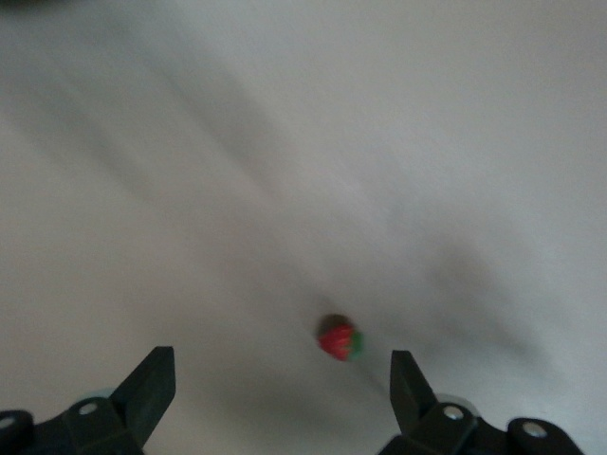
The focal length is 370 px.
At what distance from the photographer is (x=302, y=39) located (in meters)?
0.246

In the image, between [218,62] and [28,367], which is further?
[28,367]

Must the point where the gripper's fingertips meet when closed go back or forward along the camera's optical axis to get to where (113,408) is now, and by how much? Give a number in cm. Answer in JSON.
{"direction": "back", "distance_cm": 5.8}

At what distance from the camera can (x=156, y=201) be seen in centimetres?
27.8

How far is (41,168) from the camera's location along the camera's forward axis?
10.39 inches

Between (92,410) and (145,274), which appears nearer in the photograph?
(92,410)

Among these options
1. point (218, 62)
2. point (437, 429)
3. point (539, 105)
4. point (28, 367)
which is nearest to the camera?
point (437, 429)

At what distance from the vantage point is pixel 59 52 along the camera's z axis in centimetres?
24.0

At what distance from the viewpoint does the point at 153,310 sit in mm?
309

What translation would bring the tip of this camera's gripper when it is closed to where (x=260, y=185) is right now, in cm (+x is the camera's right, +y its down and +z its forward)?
(-2.5, -9.7, 11.5)

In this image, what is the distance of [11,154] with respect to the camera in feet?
0.851

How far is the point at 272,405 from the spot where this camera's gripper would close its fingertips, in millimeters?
216

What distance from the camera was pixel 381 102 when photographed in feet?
0.865

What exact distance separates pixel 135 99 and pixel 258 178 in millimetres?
100

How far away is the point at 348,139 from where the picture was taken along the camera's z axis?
27.1 cm

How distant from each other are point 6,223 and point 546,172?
1.380ft

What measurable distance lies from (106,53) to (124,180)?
0.086 meters

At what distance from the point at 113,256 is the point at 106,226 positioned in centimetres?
2.6

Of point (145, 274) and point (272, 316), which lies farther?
point (272, 316)

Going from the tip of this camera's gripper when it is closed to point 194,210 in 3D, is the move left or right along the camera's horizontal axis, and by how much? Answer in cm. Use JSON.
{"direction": "left", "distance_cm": 7.5}

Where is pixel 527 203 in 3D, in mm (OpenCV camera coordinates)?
(181, -23, 298)

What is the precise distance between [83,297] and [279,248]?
0.545 ft

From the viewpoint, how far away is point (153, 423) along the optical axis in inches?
5.16

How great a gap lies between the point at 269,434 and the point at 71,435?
309mm

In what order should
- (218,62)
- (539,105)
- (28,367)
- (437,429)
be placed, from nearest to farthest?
(437,429) < (218,62) < (539,105) < (28,367)

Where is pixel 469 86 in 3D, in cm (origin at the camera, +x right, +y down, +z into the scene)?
(11.8, -10.5, 26.4)

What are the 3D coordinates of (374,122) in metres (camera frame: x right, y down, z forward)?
(0.049, -0.080, 0.268)
